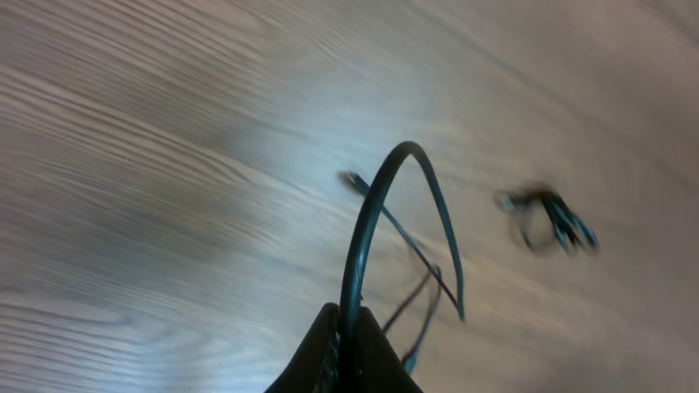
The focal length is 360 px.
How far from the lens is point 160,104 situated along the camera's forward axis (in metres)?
0.30

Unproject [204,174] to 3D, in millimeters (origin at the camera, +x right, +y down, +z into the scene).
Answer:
(-128, -20, 312)

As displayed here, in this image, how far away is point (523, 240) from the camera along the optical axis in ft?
1.36

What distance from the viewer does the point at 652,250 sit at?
0.48 meters

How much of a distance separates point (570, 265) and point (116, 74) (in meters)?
0.52

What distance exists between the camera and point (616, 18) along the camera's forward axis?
1.378 ft

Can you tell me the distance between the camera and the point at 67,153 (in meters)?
0.28

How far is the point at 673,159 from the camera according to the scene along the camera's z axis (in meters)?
0.47

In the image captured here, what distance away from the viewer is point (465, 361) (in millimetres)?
412

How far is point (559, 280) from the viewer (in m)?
0.44

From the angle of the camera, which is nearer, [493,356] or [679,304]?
[493,356]

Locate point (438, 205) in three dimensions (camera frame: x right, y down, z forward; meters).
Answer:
(0.093, 0.009, 0.377)

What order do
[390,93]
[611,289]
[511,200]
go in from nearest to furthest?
[390,93], [511,200], [611,289]

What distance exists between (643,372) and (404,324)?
392 millimetres

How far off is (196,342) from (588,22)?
0.55 metres

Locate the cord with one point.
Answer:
(376, 202)

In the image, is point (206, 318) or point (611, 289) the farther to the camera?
point (611, 289)

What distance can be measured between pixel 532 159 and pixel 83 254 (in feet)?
1.50
